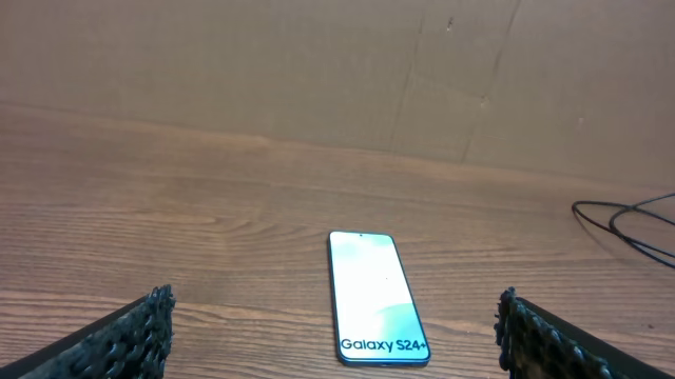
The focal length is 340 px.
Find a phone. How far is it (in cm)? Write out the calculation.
Location: (377, 298)
Edge pixels: (332, 302), (412, 296)
Apparent span = sqrt((412 - 332)^2 + (302 - 296)^2) = 80 px
Physical span ≈ 7.6 cm
Depth = focal length * physical span / apparent span = 340 * 7.6 / 80 = 32.3 cm
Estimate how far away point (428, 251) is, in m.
0.401
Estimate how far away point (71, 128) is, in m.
0.520
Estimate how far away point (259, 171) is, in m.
0.499
